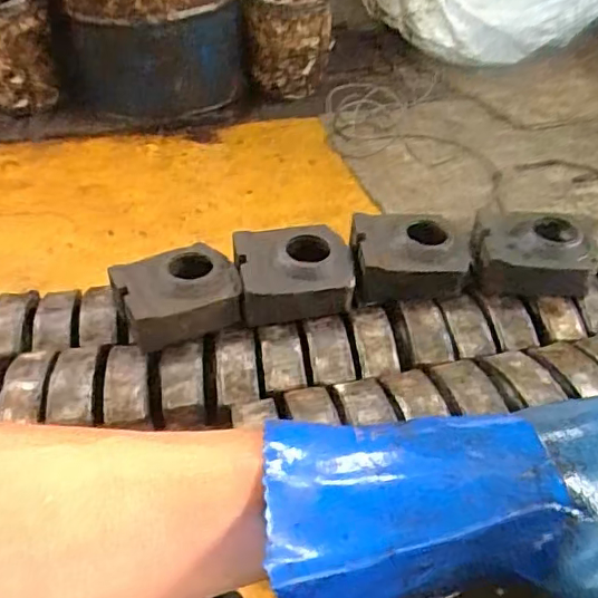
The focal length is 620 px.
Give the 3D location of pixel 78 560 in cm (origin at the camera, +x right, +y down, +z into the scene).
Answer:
(-8.6, 10.2, 24.3)

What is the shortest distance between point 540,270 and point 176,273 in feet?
1.965

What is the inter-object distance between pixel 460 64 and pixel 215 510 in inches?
104.22

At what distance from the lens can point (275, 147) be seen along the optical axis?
78.14 inches

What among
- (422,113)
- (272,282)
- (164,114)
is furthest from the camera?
(422,113)

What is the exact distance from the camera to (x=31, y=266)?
1531 millimetres

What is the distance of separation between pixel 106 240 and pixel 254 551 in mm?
1394

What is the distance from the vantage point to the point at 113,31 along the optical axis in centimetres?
201.7

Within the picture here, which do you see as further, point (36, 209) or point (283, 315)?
point (36, 209)

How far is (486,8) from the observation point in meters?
2.355

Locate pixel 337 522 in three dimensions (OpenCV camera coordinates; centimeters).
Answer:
(1.5, 8.6, 23.7)

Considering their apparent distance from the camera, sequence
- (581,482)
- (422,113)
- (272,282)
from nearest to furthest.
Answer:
1. (581,482)
2. (272,282)
3. (422,113)

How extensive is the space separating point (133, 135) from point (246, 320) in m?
1.219

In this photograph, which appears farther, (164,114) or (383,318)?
(164,114)

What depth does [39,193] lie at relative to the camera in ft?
5.876

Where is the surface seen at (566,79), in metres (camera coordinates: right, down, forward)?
(1.039, -0.852, 2.411)

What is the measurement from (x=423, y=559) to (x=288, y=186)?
1589 millimetres

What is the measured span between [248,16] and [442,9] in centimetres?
86.8

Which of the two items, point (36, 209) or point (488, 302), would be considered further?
point (36, 209)

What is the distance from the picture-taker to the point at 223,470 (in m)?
0.261

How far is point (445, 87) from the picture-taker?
228.7 cm

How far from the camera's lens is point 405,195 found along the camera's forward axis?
1755 mm

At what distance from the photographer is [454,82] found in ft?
7.807
